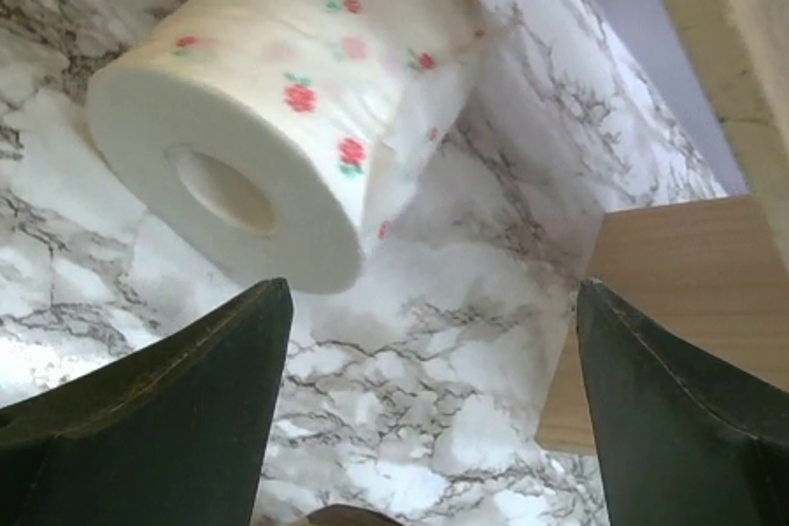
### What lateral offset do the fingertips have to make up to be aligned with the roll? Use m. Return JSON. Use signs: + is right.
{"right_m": -0.046}

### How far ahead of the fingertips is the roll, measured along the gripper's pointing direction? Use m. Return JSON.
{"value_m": 0.062}

